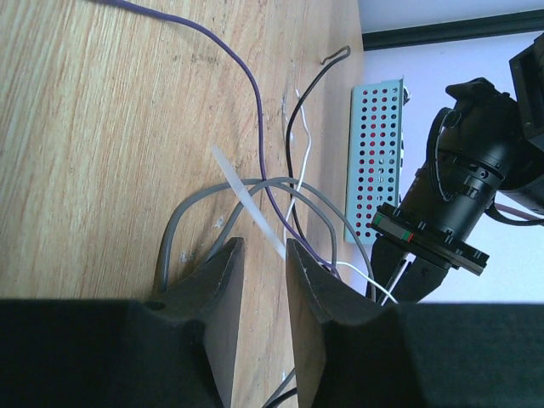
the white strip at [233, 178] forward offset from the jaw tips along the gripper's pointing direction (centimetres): 3
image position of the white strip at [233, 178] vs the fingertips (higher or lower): higher
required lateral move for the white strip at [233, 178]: left
